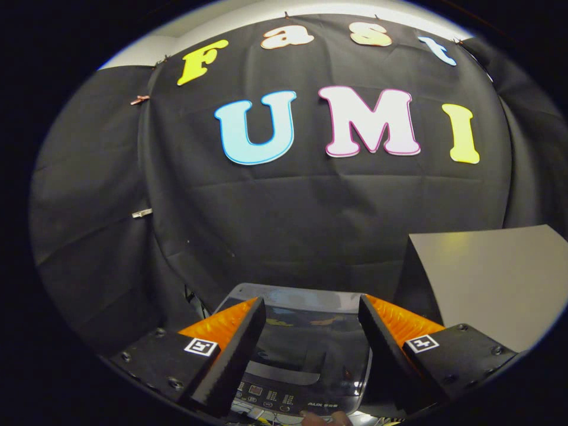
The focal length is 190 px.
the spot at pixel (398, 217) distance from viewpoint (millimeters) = 647
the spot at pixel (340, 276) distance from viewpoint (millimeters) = 782
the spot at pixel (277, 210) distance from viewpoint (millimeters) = 748
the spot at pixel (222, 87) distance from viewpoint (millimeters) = 627
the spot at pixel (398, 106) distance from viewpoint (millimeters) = 517
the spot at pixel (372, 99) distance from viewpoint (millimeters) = 534
